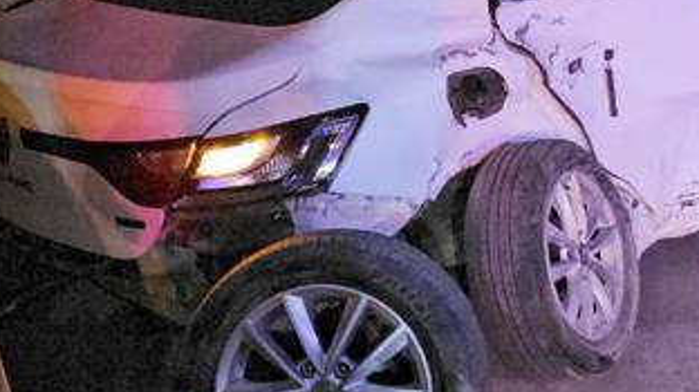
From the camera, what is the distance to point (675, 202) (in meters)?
3.84

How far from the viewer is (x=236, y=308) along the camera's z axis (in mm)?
2981

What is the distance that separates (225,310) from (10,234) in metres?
0.97

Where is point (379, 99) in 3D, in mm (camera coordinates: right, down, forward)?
(80, -252, 3103)

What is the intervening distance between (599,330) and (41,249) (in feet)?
5.29

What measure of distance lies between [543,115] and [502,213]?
1.28ft

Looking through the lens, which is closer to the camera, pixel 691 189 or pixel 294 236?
pixel 294 236

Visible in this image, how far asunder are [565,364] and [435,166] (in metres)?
0.66

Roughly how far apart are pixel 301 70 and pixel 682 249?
2023 mm

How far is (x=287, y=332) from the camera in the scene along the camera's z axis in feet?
10.2

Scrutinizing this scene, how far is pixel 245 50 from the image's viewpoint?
316 centimetres

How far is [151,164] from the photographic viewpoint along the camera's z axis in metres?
3.09

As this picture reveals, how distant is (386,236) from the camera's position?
3.09 metres

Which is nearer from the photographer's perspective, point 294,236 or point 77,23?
point 294,236

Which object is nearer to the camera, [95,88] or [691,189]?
[95,88]

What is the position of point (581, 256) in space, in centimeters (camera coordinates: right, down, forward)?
(68, 18, 345)

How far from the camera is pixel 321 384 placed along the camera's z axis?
2997 millimetres

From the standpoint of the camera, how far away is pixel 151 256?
321cm

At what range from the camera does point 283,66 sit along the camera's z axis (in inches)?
121

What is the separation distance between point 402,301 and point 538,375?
0.59 metres

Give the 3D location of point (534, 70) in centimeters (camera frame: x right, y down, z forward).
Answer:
(53, -36, 337)
